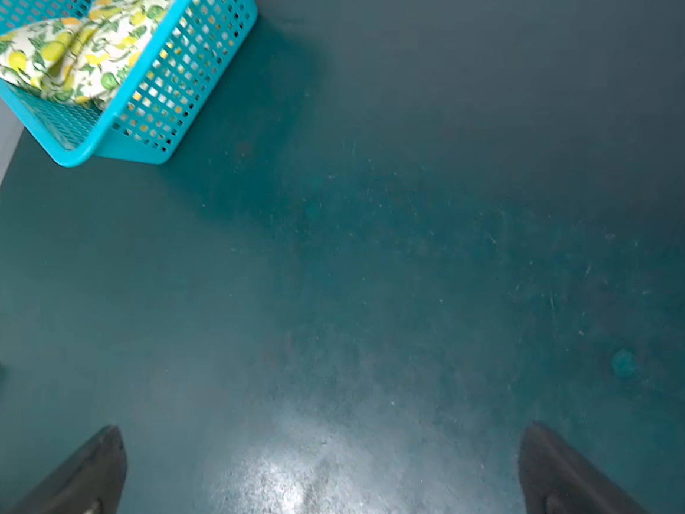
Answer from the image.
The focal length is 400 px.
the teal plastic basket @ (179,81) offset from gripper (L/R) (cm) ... left: 13
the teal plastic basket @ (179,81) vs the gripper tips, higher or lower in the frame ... higher
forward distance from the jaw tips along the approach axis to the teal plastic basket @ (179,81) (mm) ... 342
